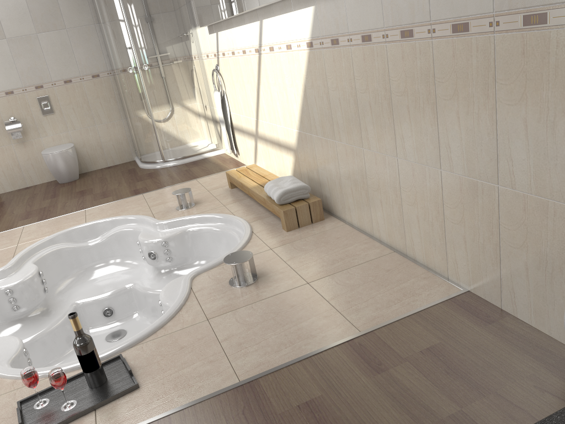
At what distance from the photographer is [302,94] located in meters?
3.02

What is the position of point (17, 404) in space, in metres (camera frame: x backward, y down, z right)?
(-1.82, 0.72, -0.99)

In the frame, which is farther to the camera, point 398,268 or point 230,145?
point 230,145

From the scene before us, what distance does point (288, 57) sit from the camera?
120 inches

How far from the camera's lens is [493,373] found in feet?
5.14

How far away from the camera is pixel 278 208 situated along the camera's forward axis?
299 cm

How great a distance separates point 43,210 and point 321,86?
3.06m

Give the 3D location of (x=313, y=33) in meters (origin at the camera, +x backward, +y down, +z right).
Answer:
(-2.66, -0.97, 0.17)

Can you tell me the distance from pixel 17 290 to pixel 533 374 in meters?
2.95

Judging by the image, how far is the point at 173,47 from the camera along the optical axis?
497cm

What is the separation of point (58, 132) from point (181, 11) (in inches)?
78.9

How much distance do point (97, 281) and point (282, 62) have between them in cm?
215

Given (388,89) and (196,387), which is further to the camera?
(388,89)

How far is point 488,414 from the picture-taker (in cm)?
142

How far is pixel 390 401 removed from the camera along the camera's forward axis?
153cm

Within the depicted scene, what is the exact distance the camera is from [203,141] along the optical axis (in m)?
5.33

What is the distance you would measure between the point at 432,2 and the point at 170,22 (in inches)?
147

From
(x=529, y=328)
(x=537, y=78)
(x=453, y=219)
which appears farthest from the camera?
(x=453, y=219)

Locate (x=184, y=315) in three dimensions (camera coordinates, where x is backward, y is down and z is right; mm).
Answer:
(-2256, 477, -452)

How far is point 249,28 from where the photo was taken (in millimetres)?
3561

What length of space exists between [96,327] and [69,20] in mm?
3555

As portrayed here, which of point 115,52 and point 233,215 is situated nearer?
point 233,215

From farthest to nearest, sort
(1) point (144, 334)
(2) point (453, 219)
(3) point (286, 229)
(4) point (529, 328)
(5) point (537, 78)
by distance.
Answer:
1. (3) point (286, 229)
2. (1) point (144, 334)
3. (2) point (453, 219)
4. (4) point (529, 328)
5. (5) point (537, 78)
